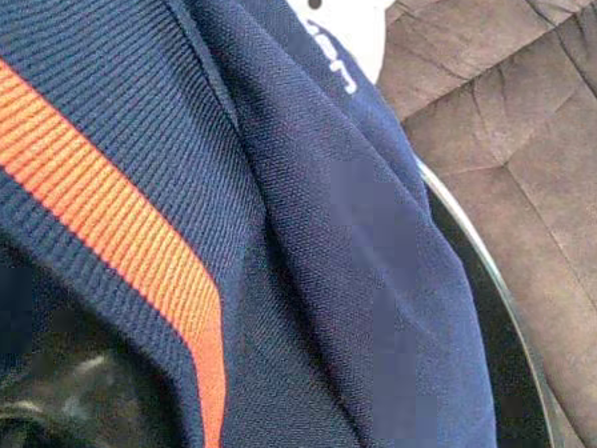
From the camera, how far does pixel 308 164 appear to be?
9.3 centimetres

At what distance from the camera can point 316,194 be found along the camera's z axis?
0.10 m

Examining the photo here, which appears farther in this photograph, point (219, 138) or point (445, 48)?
point (445, 48)

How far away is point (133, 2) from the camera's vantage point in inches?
2.84

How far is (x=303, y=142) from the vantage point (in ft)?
0.30

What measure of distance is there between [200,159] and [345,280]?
39 millimetres

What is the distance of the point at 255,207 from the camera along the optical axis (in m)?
0.09

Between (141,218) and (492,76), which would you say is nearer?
(141,218)

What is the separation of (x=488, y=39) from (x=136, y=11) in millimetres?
834

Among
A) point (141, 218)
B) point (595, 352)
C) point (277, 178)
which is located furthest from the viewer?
point (595, 352)

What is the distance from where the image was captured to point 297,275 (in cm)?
9.5

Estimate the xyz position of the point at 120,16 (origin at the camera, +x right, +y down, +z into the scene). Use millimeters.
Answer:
(-23, -27, 70)

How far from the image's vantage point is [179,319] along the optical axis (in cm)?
6.2

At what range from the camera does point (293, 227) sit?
9.3 cm

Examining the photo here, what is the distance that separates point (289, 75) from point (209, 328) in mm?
46

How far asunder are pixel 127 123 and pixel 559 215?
31.62 inches

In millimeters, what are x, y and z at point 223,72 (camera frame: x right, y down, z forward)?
(-12, -24, 86)

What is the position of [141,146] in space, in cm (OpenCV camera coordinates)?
(-1.9, -1.0, 6.6)

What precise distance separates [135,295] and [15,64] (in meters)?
0.03

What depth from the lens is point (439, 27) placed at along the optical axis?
2.653 feet

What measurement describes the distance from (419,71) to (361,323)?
0.79 metres

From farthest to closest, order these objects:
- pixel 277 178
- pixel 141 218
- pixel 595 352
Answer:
pixel 595 352
pixel 277 178
pixel 141 218

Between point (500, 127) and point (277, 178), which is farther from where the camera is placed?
point (500, 127)
